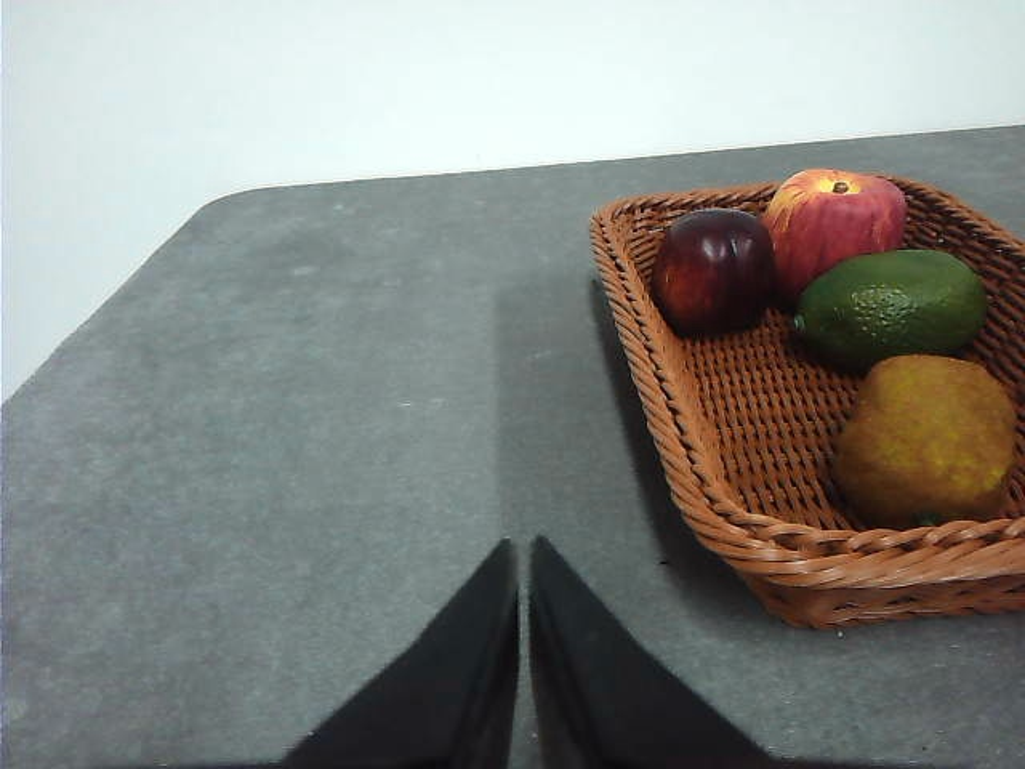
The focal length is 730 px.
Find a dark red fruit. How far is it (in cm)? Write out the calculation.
Position in the image: (713, 269)
Edge pixels: (713, 209), (713, 334)
Size in pixels = 334 - 209 = 125 px
Actual size ≈ 6.3 cm
Depth = focal length · actual size / size in pixels = 730 · 6.3 / 125 = 36.8 cm
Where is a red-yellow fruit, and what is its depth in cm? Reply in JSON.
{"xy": [833, 225], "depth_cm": 35.7}
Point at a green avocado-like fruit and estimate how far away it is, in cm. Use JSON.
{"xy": [892, 306], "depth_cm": 31.8}
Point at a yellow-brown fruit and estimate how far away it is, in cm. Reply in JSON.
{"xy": [928, 438], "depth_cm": 24.1}
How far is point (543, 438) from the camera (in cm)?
34.0
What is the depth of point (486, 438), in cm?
34.3
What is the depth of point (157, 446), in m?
0.35
